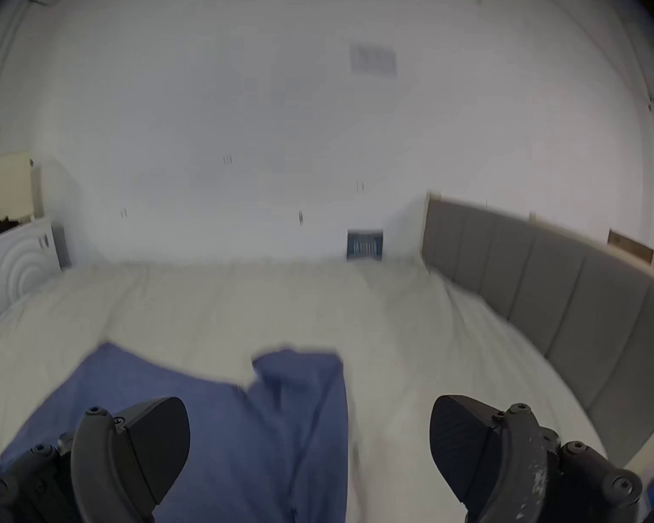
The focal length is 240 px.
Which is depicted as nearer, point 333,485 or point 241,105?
point 333,485

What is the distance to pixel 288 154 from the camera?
40.11 inches

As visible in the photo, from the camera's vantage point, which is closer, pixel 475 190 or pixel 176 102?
pixel 176 102

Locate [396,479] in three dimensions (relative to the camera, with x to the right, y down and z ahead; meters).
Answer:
(0.099, 0.289, 0.229)

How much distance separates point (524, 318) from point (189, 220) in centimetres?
133.4

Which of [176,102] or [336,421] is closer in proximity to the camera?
[336,421]

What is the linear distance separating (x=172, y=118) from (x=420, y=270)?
52.38 inches

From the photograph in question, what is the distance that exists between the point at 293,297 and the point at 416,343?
382 millimetres

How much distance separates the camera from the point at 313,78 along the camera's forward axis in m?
0.91

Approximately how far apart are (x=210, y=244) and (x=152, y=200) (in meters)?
0.40

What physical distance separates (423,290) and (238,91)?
1.13 meters

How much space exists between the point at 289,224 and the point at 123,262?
99.1 centimetres

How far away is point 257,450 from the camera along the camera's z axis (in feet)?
0.87

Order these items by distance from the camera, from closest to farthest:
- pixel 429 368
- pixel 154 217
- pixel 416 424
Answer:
pixel 416 424, pixel 429 368, pixel 154 217

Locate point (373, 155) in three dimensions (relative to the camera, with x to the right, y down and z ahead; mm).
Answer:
(216, -490, 1053)

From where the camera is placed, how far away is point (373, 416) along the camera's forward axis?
334 mm

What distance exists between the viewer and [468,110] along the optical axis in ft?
3.26

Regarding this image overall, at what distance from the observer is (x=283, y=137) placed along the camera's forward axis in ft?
3.25

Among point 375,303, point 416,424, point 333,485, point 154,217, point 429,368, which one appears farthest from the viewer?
point 154,217

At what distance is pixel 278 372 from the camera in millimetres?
390

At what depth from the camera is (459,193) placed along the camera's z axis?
1.14 m

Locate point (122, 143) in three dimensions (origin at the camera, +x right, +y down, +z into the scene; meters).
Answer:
(-1.047, -0.654, 0.873)

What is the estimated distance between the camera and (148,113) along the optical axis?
0.85m
